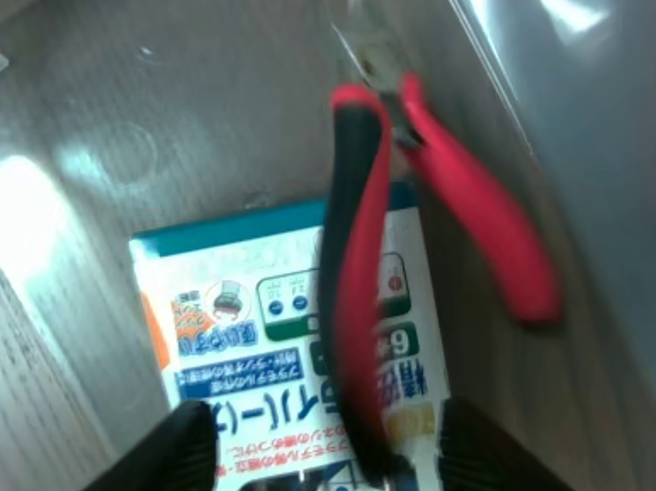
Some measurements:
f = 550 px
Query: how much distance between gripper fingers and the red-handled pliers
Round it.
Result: 4 in
